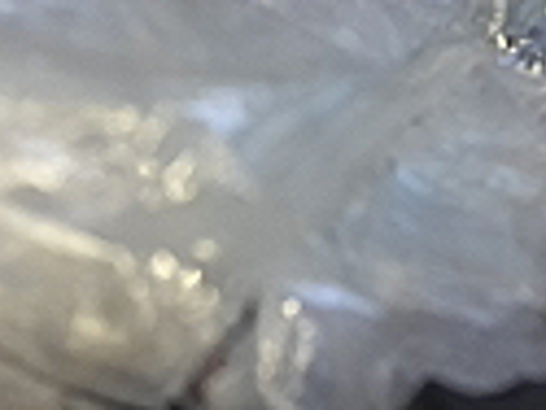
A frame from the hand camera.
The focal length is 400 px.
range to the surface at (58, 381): 112 mm
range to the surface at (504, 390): 78 mm
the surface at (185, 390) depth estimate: 112 mm
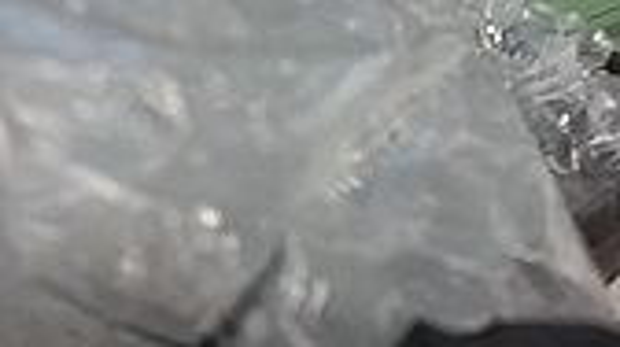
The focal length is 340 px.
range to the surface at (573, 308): 137 mm
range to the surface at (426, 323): 69 mm
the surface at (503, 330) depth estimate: 60 mm
